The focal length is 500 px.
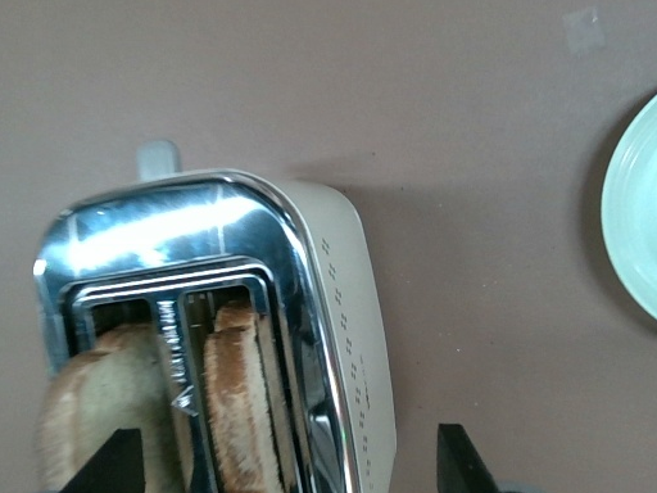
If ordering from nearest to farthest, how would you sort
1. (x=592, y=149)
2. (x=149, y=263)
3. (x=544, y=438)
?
1. (x=149, y=263)
2. (x=592, y=149)
3. (x=544, y=438)

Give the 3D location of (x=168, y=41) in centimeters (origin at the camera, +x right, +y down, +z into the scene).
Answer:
(-13.6, -17.4, 41.9)

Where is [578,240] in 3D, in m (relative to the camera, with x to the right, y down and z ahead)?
(0.184, -0.004, 0.366)

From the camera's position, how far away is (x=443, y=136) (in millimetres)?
380

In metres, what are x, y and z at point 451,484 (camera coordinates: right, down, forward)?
(0.032, 0.063, 0.131)

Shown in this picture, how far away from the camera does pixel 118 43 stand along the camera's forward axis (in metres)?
0.43

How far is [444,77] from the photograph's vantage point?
1.234ft

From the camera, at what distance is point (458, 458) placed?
0.413 feet

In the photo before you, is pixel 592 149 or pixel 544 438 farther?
pixel 544 438

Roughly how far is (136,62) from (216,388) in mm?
333

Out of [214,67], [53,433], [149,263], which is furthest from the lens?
[214,67]

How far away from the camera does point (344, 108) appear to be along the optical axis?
394mm

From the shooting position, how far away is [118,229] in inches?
9.39

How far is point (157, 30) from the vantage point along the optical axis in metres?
0.42

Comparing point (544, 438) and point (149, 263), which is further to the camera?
point (544, 438)

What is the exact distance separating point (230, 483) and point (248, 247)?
0.10m

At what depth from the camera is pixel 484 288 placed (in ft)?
1.26

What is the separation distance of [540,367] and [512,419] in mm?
47

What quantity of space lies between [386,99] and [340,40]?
0.06m

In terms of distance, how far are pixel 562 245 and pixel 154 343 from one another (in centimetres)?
29.2

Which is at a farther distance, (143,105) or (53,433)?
(143,105)

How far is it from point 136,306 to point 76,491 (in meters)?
0.14

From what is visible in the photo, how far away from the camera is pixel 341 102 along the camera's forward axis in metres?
0.39
